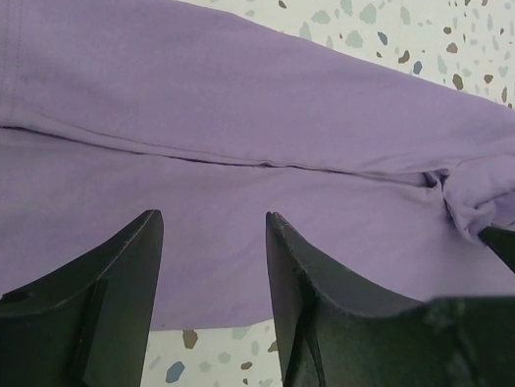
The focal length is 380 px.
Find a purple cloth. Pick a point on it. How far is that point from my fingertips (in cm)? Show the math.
Where the fingertips would meet: at (212, 217), depth ≈ 14.8 cm
Purple cloth: at (91, 101), depth ≈ 24.3 cm
Forward = object depth - fingertip depth = 24.3 - 14.8 = 9.5 cm
Right of the fingertips ≈ -8.3 cm
Down from the fingertips ≈ -5.8 cm
Straight-line distance = √(forward² + right² + down²) = √(9.5² + (-8.3)² + (-5.8)²) = 13.9 cm
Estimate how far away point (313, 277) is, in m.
0.083
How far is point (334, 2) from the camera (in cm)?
33.9
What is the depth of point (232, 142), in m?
0.292
